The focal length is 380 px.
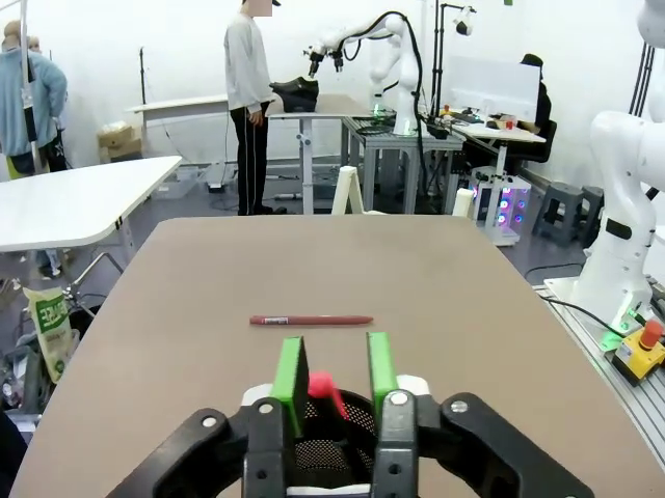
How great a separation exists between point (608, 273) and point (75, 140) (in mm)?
4562

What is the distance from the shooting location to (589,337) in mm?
586

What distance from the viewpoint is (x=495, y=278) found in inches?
20.57

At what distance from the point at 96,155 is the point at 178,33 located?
1.59m

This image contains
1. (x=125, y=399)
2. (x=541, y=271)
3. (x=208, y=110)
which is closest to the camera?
(x=125, y=399)

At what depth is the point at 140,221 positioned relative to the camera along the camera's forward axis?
9.668 ft

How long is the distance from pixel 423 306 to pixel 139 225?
2.99 metres

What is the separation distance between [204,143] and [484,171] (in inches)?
104.68

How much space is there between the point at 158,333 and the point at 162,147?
3.65m

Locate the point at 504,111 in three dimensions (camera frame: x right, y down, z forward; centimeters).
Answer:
(113.3, -96.2, 221.7)

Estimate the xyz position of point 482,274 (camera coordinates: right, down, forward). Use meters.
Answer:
(0.220, 0.028, 0.533)

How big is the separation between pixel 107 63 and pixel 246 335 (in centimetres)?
401.1

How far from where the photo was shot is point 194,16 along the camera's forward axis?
9.771ft

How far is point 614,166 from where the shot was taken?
52.7 centimetres

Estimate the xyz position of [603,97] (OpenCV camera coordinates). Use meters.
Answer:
(2.266, -1.340, 2.404)

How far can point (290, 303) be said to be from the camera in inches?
18.16

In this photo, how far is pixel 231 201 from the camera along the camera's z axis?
3312 millimetres

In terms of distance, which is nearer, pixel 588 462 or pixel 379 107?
pixel 588 462

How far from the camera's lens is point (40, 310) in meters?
1.16

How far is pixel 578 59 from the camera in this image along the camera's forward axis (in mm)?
2559

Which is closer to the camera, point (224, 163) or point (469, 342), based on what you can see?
point (469, 342)

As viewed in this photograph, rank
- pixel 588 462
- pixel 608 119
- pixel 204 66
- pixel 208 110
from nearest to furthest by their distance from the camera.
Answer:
pixel 588 462, pixel 608 119, pixel 208 110, pixel 204 66
